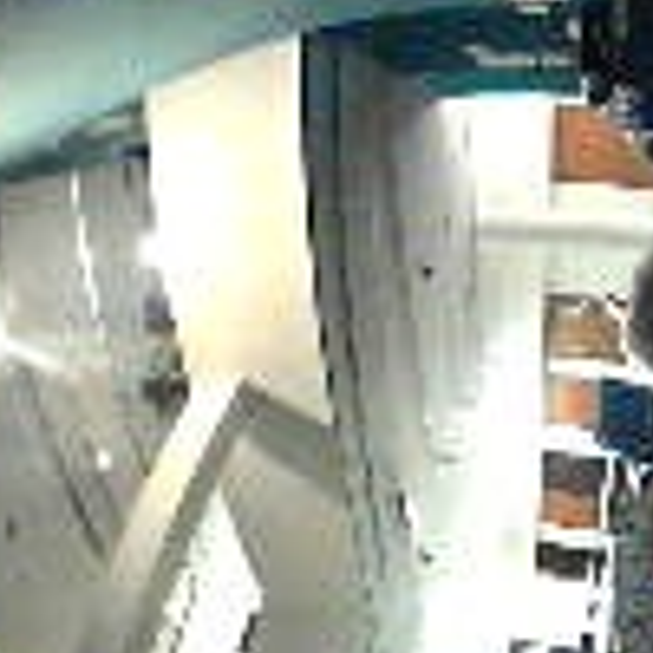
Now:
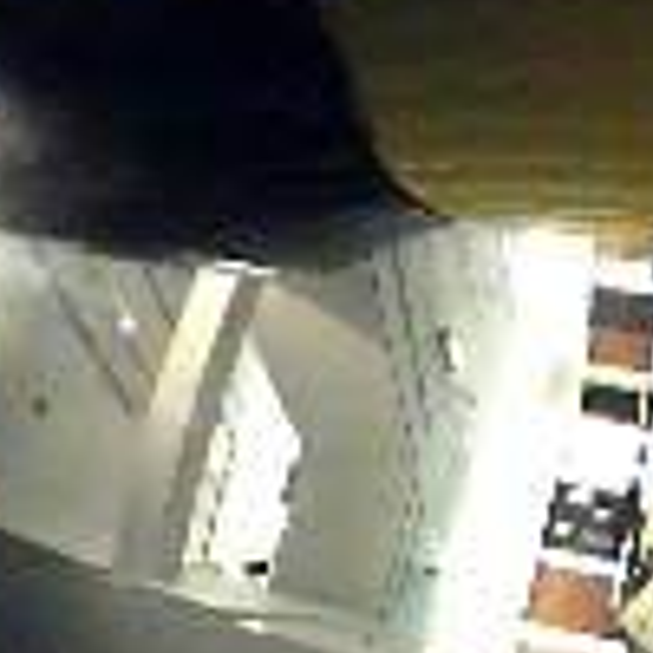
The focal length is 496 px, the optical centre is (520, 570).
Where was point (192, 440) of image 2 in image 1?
[155, 584]
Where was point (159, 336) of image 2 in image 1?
[133, 477]
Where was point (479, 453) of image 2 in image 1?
[433, 612]
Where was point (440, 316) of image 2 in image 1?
[399, 478]
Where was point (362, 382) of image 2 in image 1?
[323, 542]
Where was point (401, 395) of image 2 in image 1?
[361, 558]
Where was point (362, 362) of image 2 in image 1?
[324, 522]
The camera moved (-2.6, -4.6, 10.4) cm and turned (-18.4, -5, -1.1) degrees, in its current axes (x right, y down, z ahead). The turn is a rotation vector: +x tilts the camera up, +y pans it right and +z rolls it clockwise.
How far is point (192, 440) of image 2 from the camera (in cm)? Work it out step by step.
Match in image 1: (155, 584)
Lens distortion: too large to triangulate
Depth by eye ≈ 291.9 cm
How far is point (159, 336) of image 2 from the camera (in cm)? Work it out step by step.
Match in image 1: (133, 477)
Lens distortion: too large to triangulate
Depth by eye ≈ 359.6 cm
